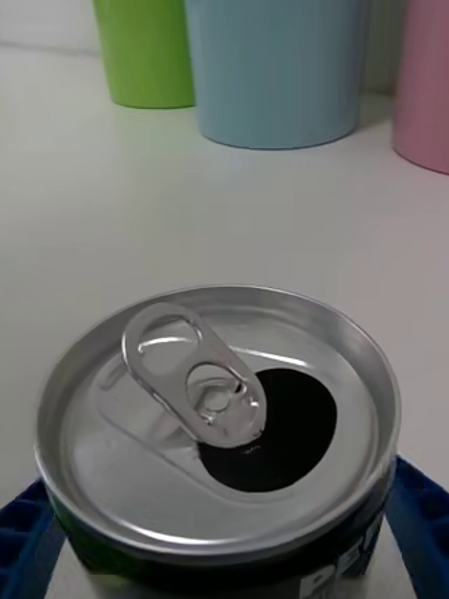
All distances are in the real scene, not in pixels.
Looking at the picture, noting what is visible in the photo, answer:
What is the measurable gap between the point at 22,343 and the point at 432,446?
18.7 centimetres

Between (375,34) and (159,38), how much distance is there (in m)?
0.219

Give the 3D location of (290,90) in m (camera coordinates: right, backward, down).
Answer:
(0.052, -0.420, -0.163)

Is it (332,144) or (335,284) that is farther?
(332,144)

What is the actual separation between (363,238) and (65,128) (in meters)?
0.353

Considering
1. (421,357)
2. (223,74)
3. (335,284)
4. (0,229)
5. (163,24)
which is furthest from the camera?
(163,24)

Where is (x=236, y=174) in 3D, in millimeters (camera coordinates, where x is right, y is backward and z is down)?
(9, -411, -96)

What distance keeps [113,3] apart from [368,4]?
24.6 centimetres

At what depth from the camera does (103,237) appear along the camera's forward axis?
33.8 cm

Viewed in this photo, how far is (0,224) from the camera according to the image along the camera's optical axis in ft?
1.195

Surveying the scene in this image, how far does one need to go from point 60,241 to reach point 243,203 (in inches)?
4.88

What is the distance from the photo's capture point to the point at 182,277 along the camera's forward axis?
29.3cm

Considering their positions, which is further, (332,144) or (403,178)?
(332,144)

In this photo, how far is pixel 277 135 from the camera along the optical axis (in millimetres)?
441

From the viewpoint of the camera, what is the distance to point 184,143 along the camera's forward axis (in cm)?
47.7

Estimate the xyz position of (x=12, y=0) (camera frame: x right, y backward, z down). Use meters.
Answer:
(-0.336, -0.851, -0.475)

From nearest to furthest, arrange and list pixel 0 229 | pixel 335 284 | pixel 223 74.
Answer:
1. pixel 335 284
2. pixel 0 229
3. pixel 223 74

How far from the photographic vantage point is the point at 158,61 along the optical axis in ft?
1.759

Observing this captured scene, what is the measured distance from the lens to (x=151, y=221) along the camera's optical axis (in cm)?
35.3

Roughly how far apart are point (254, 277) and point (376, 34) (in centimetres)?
39.1

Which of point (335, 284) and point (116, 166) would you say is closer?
point (335, 284)

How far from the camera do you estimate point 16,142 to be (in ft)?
1.682

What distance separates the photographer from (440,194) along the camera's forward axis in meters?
0.362
